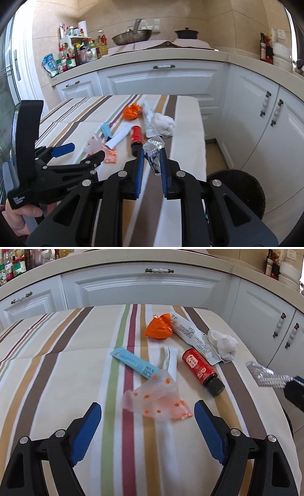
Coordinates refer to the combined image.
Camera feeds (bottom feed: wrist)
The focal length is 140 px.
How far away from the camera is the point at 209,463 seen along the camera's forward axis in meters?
0.11

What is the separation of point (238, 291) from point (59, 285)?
82.1cm

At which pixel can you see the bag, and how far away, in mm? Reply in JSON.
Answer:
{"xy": [157, 396], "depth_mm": 121}

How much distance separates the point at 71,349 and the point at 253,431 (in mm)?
295

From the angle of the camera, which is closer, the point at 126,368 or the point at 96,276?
the point at 126,368

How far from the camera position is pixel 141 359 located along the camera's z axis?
18.7 centimetres

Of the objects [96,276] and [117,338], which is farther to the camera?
[96,276]

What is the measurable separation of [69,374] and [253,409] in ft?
0.84

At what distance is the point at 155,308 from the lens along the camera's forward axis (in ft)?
1.13

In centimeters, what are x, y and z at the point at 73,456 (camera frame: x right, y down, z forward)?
(-4.2, 4.6, 5.9)

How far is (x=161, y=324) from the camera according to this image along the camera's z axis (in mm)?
213

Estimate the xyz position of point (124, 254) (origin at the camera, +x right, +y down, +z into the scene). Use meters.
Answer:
(-0.096, -0.425, 0.373)

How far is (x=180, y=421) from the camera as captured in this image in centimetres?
14.0

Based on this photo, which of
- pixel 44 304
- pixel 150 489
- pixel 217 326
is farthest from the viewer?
pixel 44 304

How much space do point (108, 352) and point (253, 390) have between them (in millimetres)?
227

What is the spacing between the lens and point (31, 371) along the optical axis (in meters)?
0.17

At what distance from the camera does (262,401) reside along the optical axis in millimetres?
155

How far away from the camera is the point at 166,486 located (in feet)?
0.31
